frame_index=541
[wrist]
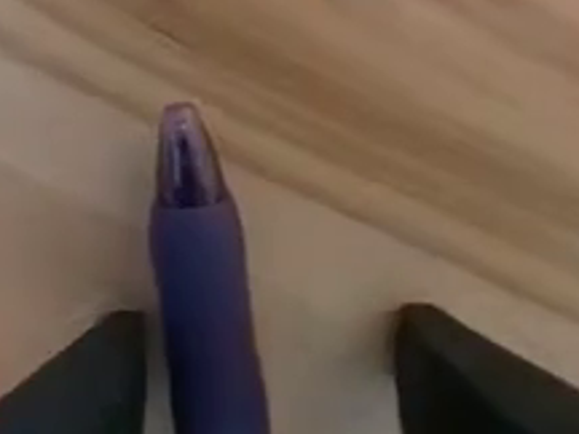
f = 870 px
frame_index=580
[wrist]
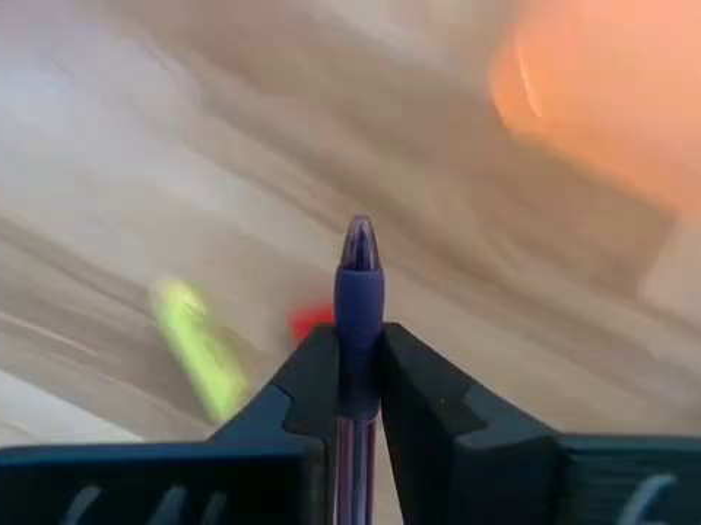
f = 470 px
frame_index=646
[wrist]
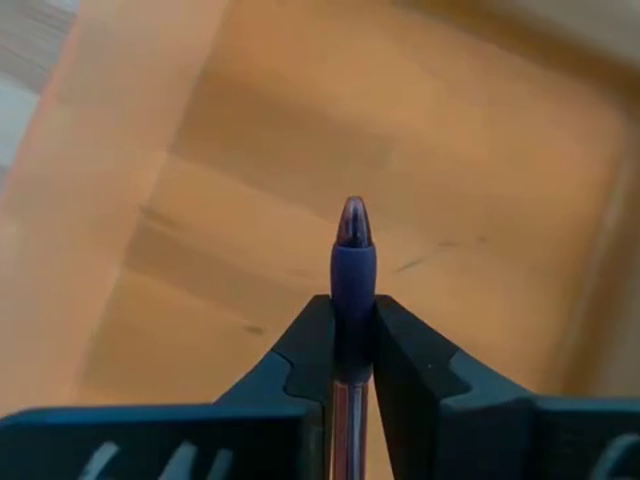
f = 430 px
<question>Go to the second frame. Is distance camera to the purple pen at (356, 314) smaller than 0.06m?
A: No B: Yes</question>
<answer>A</answer>
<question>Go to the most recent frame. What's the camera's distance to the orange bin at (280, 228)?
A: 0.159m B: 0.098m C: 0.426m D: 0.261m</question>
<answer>A</answer>
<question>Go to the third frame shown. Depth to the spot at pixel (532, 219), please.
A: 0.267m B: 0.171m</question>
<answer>B</answer>
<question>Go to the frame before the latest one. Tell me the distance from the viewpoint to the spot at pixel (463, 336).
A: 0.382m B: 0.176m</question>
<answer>B</answer>
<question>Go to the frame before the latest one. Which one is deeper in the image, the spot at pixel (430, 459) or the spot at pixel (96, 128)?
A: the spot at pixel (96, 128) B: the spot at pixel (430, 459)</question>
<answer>A</answer>
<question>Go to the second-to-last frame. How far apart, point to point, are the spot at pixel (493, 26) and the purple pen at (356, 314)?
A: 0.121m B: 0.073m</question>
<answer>A</answer>
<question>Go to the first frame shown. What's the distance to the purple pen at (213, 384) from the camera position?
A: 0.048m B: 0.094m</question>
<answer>B</answer>
